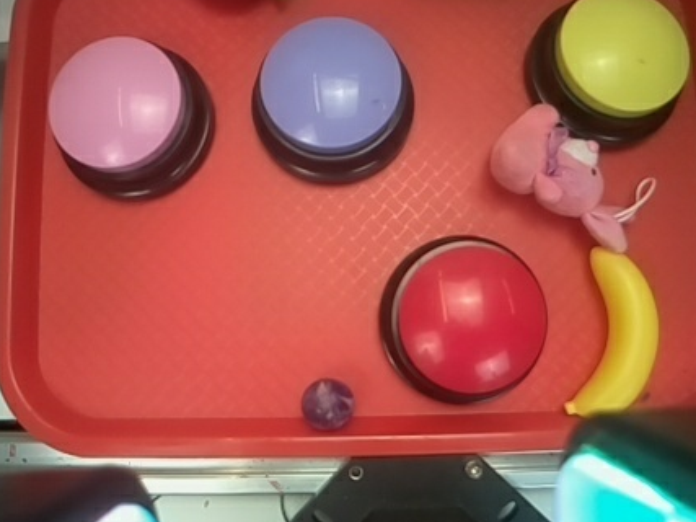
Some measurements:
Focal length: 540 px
camera depth of the lavender button near [333, 85] (centimeters) = 27.3
camera depth of pixel [126, 310] (centimeters) = 29.5
camera depth of the tray near [199, 317] (centimeters) = 29.4
camera depth of the pink button near [118, 103] (centimeters) = 27.6
